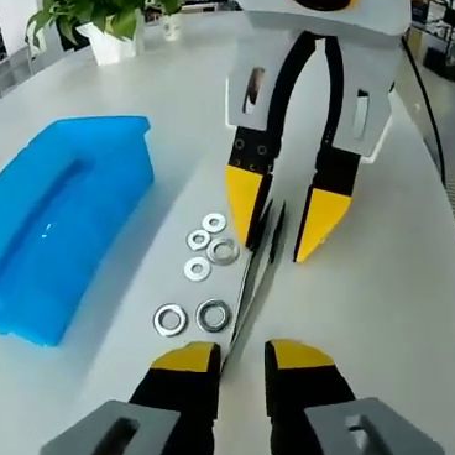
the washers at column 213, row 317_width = 19 millimetres
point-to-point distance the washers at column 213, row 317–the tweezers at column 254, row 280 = 32 millimetres
